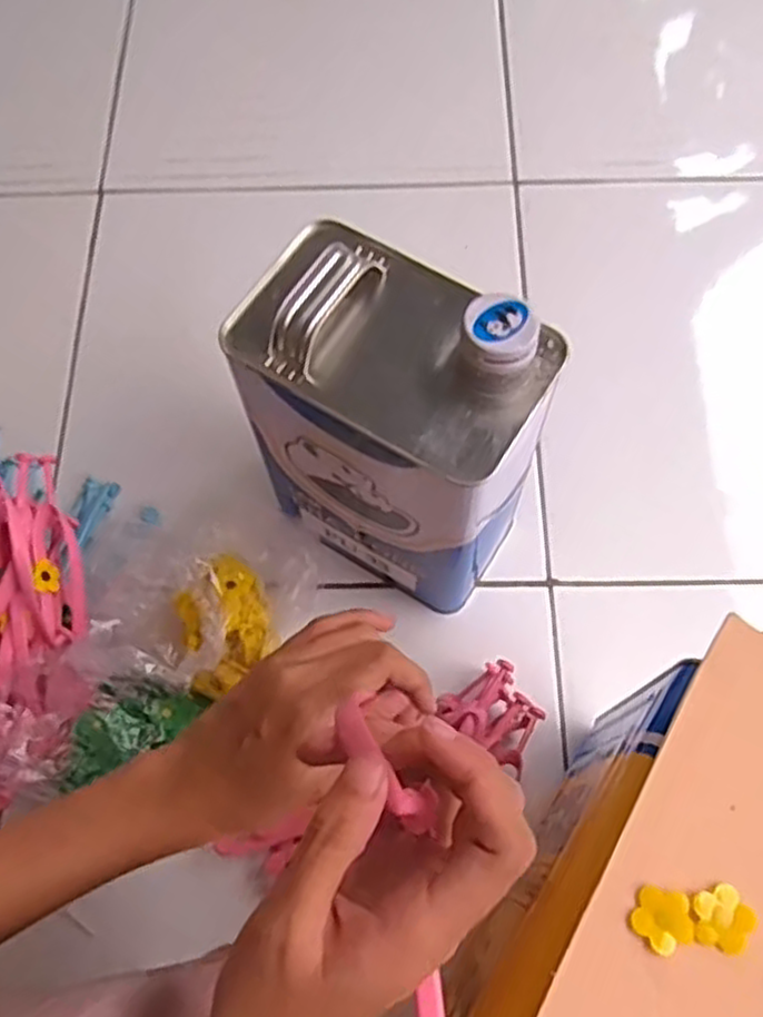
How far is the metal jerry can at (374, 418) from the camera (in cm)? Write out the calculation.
Endpoints: (225, 320), (519, 502)
Actual span ≈ 22.7 cm
Span in pixels = √((519 − 225)² + (502 − 320)²) = 346 px
Focal length ≈ 820 px
Distance from the camera = focal length × actual span / span in pixels = 820 × 22.7 / 346 = 53.8 cm
